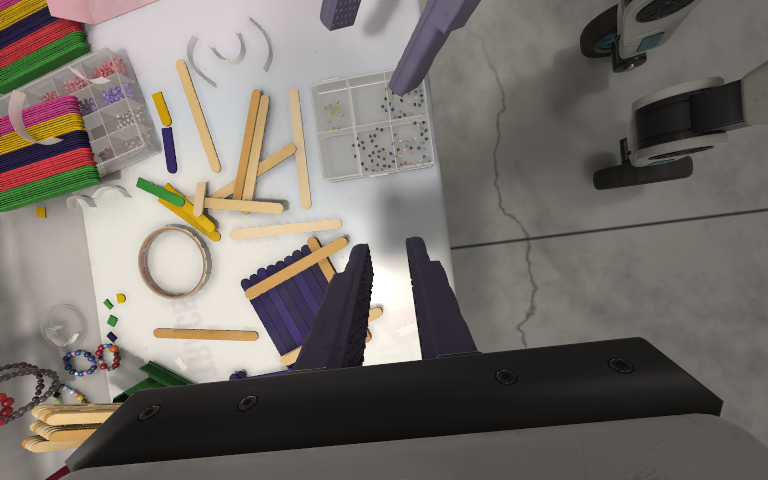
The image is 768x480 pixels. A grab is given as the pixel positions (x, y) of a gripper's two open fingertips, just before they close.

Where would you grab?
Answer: [[167, 218], [186, 305]]

